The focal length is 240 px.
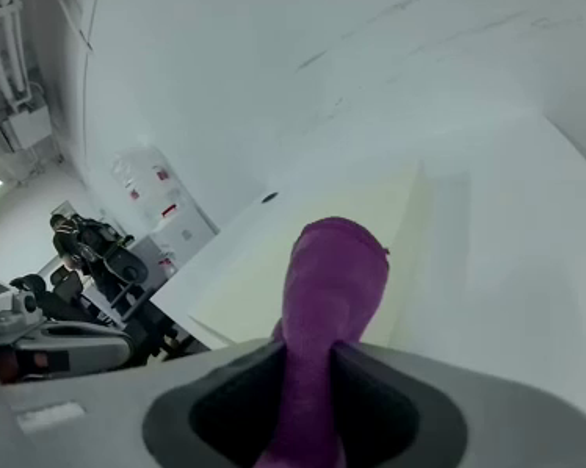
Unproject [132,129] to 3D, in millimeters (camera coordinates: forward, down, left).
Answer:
(1374, -711, 1112)

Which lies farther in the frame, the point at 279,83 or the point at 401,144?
the point at 279,83

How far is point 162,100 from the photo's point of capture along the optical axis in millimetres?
1008

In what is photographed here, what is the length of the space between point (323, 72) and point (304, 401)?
0.687 m

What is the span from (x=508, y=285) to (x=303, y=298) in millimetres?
203

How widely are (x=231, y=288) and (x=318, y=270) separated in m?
0.244

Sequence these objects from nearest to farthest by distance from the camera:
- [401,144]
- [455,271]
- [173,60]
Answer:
[455,271] → [401,144] → [173,60]

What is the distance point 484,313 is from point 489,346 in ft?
0.104

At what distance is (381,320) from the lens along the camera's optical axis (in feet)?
0.663

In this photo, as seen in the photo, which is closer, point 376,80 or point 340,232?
point 340,232

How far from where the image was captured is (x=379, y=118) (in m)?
0.553

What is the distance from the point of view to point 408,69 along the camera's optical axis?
0.437 metres

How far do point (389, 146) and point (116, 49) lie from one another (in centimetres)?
153.2

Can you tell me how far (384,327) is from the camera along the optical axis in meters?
0.202

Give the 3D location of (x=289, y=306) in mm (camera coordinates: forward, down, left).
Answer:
(106, 33, 2)

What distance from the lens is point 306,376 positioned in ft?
0.316

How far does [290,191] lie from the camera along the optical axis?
759 millimetres

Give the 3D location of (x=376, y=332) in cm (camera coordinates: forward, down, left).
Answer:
(19.4, 8.8, -7.4)

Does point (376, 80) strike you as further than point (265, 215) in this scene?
No

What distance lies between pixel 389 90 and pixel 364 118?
0.102m

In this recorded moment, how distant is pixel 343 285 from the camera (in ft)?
0.356

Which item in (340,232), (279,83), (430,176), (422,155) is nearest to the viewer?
(340,232)

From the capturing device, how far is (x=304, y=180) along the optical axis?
76.3 cm
